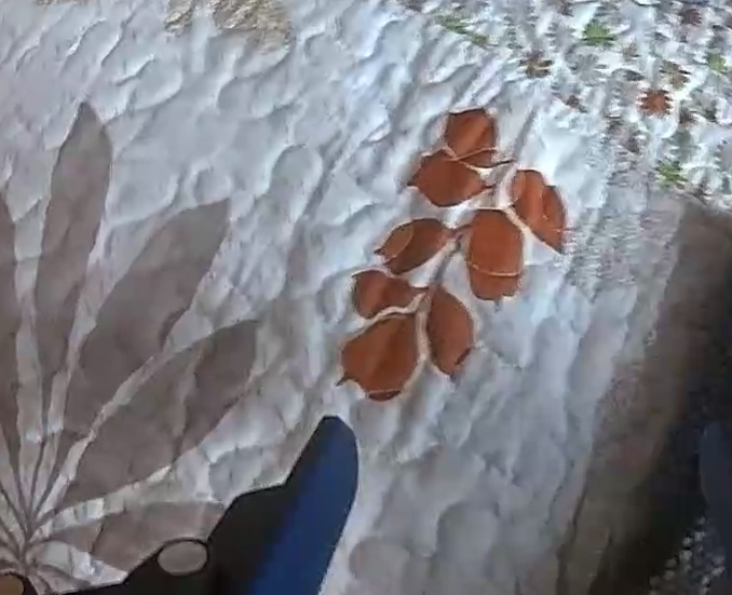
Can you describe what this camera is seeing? A pale, puckered fabric with printed leaves fills most of the view, with a patch of small red and green motifs at the upper right. A blue and black gripper finger reaches in from the bottom, and the right edge is dark.
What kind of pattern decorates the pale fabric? Brown and rust-coloured leaves
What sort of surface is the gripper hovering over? A puckered, quilted fabric
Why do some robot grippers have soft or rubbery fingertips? Soft fingertips add grip and help the robot hold delicate things without damaging them.
Determine the additional camera distance of pixel <328, 215> over pixel <462, 582>. Roughly is fine. About 3cm.
Work out how much farther the leaf-patterned quilt seen at <149, 97> lies from the camera than pixel <525, 513> does. Roughly is fine. About 4cm.
